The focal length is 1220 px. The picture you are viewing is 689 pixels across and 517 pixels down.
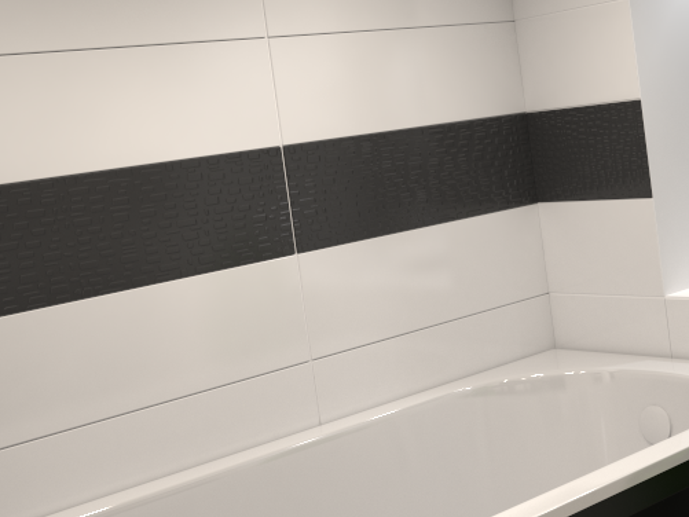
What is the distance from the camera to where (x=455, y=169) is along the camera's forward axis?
350 centimetres

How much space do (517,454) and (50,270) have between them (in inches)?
55.2

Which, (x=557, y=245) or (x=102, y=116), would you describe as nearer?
(x=102, y=116)

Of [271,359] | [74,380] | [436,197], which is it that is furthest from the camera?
[436,197]

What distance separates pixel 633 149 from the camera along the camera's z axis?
3353 millimetres

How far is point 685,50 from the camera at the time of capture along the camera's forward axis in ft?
11.2

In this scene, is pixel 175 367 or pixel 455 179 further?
pixel 455 179

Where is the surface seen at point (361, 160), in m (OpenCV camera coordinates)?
(0.05, -0.27, 3.29)

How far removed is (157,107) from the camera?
2937 millimetres

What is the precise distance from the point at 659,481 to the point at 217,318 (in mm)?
1139

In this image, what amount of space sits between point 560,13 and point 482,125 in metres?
0.40

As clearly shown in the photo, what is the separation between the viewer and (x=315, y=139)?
3207 millimetres

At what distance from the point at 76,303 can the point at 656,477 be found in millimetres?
1332

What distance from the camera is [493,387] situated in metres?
3.42

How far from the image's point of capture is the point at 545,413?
11.2ft

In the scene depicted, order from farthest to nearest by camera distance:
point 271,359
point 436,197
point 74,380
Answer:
point 436,197
point 271,359
point 74,380

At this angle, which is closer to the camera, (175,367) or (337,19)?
(175,367)

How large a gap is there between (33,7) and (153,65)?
1.01 ft

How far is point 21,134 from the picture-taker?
2.75 metres

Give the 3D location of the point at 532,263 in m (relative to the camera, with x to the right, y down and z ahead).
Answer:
(0.57, 0.02, 3.68)

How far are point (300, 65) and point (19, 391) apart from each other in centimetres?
107

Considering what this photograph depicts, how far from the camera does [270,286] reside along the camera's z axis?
313 centimetres

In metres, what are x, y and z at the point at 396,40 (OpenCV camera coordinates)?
(0.14, -0.61, 3.36)
